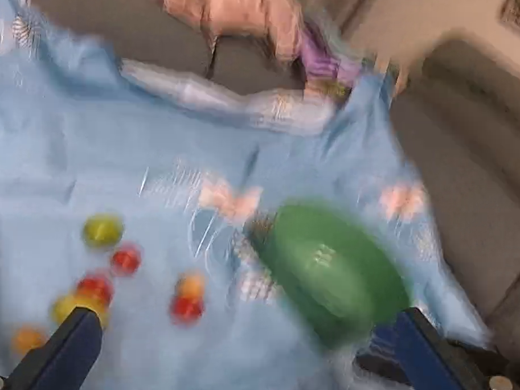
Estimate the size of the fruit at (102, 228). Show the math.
Real size ~ 3.5 cm
Opposite edges: (102, 213), (102, 249)
Size in the image = 249 - 213 = 36 px
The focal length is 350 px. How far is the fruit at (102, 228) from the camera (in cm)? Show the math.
Depth = focal length * real size / size in the image = 350 * 3.5 / 36 = 34.0 cm
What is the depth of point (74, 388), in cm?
8.1
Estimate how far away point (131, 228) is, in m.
0.38
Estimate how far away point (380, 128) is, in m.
0.91
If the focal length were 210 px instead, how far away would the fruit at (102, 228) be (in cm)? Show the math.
Depth = focal length * real size / size in the image = 210 * 3.5 / 36 = 20.4 cm
